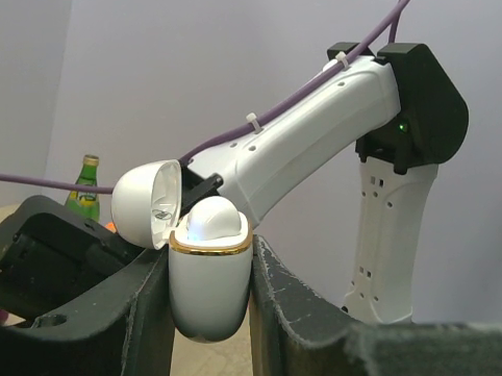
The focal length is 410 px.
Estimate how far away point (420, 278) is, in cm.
73.8
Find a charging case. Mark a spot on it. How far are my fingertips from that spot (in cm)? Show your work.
Where the fingertips would meet: pixel (213, 246), depth ≈ 14.8 cm
Charging case: pixel (209, 241), depth ≈ 10.4 cm
Forward = object depth − fingertip depth = 10.4 − 14.8 = -4.4 cm
Right of the fingertips ≈ 0.2 cm
Down from the fingertips ≈ -0.9 cm
Distance = √(forward² + right² + down²) = √((-4.4)² + 0.2² + (-0.9)²) = 4.5 cm
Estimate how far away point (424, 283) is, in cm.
73.8
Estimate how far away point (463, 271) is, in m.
0.71
